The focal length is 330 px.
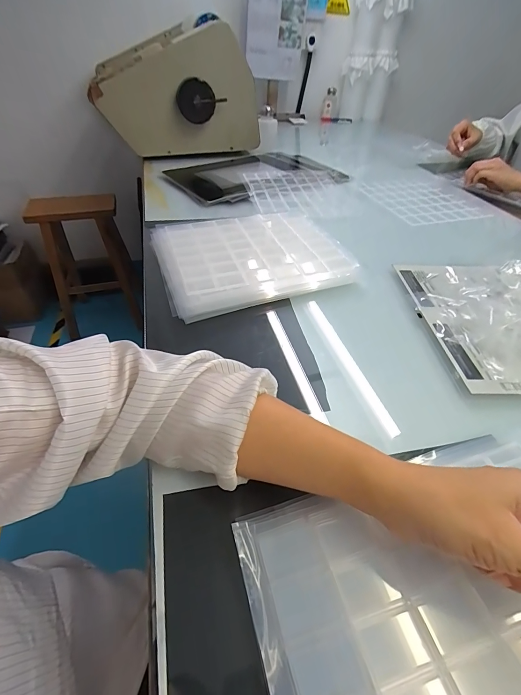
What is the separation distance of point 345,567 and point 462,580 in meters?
0.077

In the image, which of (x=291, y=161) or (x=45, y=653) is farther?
(x=291, y=161)

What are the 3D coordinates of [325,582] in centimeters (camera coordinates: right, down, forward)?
(4.3, 15.5, 21.7)

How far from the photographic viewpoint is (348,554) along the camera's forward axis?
8.94 inches

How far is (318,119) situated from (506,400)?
4.916 ft

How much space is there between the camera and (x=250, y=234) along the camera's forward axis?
582mm

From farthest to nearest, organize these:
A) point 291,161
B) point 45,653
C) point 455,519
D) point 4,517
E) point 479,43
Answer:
point 479,43 > point 291,161 > point 45,653 > point 4,517 > point 455,519

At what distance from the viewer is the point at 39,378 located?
0.218 m

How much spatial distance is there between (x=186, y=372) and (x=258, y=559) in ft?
0.468

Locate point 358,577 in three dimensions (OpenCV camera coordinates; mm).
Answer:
(65, 153, 218)

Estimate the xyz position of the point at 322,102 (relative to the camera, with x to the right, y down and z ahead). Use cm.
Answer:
(25.9, -103.2, 138.5)

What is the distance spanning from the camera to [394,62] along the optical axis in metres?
1.334

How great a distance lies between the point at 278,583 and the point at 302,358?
367 millimetres

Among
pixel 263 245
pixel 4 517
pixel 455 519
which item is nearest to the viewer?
pixel 455 519

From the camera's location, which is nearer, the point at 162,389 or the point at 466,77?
the point at 162,389

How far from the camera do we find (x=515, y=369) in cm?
38.2

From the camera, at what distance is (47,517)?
1.744ft

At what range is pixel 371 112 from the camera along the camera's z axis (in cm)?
146.5

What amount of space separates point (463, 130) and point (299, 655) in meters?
1.139

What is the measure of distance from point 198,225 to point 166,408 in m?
0.428

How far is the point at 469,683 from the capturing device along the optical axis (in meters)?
0.185

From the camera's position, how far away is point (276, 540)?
23.7cm

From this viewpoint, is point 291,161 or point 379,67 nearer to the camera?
point 291,161
